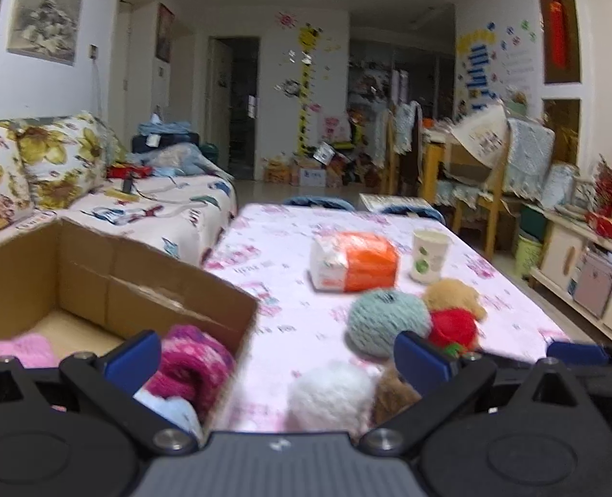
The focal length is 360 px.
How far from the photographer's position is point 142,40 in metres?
2.458

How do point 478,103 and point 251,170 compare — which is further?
point 251,170

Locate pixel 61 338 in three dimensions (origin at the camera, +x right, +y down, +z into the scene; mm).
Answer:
(-223, 84, 270)

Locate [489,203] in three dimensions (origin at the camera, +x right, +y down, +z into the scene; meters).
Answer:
(1.064, -0.258, 1.884)

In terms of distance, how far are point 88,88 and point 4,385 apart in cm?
220.2

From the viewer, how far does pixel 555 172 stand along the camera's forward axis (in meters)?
1.692

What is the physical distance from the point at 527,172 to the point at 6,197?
2342mm

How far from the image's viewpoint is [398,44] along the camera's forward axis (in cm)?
427.4

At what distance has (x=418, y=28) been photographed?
152.76 inches

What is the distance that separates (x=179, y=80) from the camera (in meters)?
3.617

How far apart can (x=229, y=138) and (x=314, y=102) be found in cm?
147.2

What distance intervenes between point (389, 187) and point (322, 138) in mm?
1707

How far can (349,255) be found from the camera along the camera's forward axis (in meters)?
0.515

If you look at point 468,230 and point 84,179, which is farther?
point 468,230

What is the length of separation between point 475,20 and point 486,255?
226.1cm

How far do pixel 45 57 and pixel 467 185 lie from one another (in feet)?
8.112

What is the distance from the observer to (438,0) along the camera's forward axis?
294.5 centimetres

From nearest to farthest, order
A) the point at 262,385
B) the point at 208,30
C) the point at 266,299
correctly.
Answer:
the point at 262,385 < the point at 266,299 < the point at 208,30

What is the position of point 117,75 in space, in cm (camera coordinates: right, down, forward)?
(-151.2, -142.5, 240.0)

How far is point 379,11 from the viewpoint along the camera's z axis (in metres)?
3.533

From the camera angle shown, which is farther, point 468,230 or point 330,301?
point 468,230

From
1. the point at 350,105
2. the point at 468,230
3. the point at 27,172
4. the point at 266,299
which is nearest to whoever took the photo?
the point at 266,299

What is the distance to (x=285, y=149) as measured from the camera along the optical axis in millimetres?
4169
